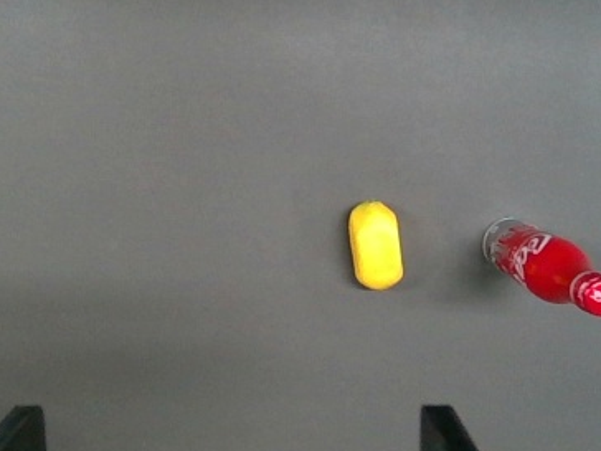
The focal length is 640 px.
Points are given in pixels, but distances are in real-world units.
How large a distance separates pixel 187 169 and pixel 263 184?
0.240ft

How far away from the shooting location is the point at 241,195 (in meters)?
0.60

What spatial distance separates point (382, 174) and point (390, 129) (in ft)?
0.14

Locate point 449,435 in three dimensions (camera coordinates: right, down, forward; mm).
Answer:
(28, 40, 124)

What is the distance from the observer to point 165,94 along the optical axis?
0.58m

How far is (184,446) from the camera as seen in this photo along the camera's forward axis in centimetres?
64.5

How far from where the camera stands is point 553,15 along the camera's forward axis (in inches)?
23.20

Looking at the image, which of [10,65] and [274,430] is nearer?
[10,65]

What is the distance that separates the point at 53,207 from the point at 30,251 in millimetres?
50

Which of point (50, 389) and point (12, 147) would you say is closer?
point (12, 147)

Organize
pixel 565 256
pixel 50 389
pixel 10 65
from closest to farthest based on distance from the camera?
pixel 565 256 < pixel 10 65 < pixel 50 389

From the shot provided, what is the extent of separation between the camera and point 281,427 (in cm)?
64.6

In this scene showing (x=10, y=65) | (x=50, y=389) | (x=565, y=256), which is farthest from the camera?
(x=50, y=389)

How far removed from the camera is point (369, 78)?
59.1cm

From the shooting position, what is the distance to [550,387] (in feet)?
2.14

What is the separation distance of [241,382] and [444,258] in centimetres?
23.3

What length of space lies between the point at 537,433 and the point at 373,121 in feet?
1.17

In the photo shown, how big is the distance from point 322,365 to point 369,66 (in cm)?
29.2

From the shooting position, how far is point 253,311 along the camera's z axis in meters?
0.62

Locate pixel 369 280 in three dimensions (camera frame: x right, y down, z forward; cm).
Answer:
(6.1, 4.9, 58.5)

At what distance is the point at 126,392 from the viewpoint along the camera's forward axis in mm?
632

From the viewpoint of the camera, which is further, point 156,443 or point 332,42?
point 156,443

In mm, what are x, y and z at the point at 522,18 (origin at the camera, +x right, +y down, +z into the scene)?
(204, -191, 588)
